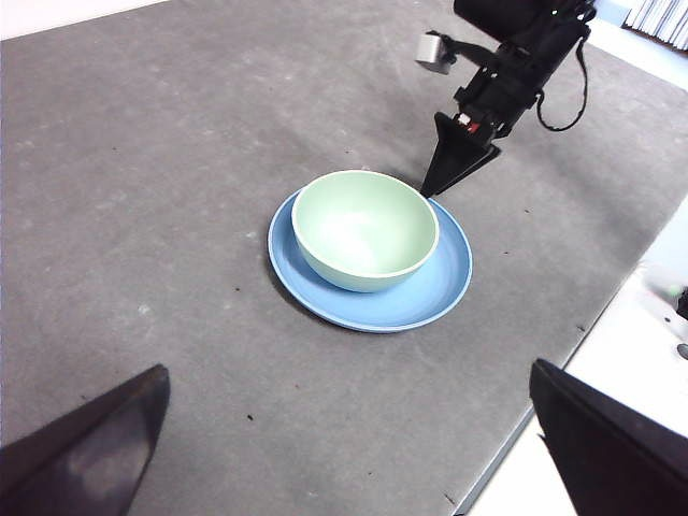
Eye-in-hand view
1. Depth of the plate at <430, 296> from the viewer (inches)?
About 18.2 inches.
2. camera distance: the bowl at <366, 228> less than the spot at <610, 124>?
yes
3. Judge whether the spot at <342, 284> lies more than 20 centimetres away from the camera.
yes
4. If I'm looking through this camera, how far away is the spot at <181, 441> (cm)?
That's 35.6 centimetres.
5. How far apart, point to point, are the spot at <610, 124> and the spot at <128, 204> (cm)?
Roughly 66.3 centimetres.
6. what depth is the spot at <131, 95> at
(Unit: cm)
About 61.6 centimetres.
